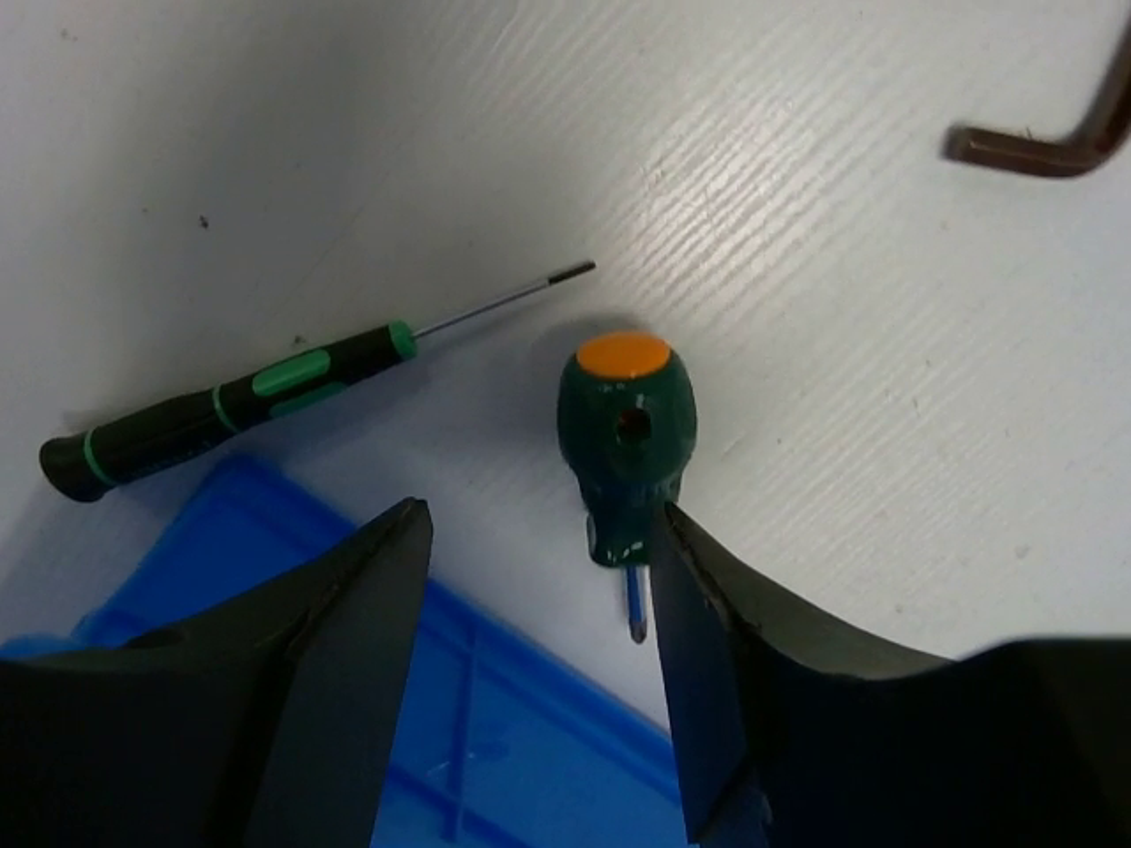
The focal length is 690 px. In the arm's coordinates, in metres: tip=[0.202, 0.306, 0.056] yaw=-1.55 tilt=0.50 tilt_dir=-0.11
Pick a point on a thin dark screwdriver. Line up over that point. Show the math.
Thin dark screwdriver: pixel (239, 401)
Going straight down, the gripper lands at: (532, 433)
Error right in the picture ≈ -0.073 m
Error up in the picture ≈ 0.014 m
Picture right, in the arm's axes = (cos(yaw), sin(yaw)) = (cos(-1.55), sin(-1.55)) = (0.021, -1.000)
Picture up, in the arm's axes = (-sin(yaw), cos(yaw)) = (1.000, 0.021)
Move = error right × picture right + error up × picture up = -0.073 × (0.021, -1.000) + 0.014 × (1.000, 0.021) = (0.012, 0.073) m
New position = tip + move = (0.202, 0.306) + (0.012, 0.073) = (0.214, 0.379) m
Length of the move = √(0.012² + 0.073²) = 0.074 m
Already lined up (within 0.02 m)? 0.074 ≥ 0.02, so no
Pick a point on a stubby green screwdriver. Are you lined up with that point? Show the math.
Stubby green screwdriver: pixel (630, 430)
Going straight down, the gripper lands at: (532, 433)
Error right in the picture ≈ 0.022 m
Error up in the picture ≈ 0.013 m
Picture right, in the arm's axes = (cos(yaw), sin(yaw)) = (cos(-1.55), sin(-1.55)) = (0.021, -1.000)
Picture up, in the arm's axes = (-sin(yaw), cos(yaw)) = (1.000, 0.021)
Move = error right × picture right + error up × picture up = 0.022 × (0.021, -1.000) + 0.013 × (1.000, 0.021) = (0.013, -0.022) m
New position = tip + move = (0.202, 0.306) + (0.013, -0.022) = (0.215, 0.284) m
Length of the move = √(0.013² + (-0.022)²) = 0.026 m
Lined up (within 0.02 m)? 0.026 ≥ 0.02, so no
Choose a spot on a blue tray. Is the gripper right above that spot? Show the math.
Blue tray: pixel (440, 707)
Going straight down, the gripper lands at: (532, 433)
Error right in the picture ≈ -0.024 m
Error up in the picture ≈ -0.054 m
Picture right, in the arm's axes = (cos(yaw), sin(yaw)) = (cos(-1.55), sin(-1.55)) = (0.021, -1.000)
Picture up, in the arm's axes = (-sin(yaw), cos(yaw)) = (1.000, 0.021)
Move = error right × picture right + error up × picture up = -0.024 × (0.021, -1.000) + (-0.054) × (1.000, 0.021) = (-0.055, 0.023) m
New position = tip + move = (0.202, 0.306) + (-0.055, 0.023) = (0.147, 0.329) m
Length of the move = √((-0.055)² + 0.023²) = 0.060 m
Lined up (within 0.02 m)? 0.060 ≥ 0.02, so no
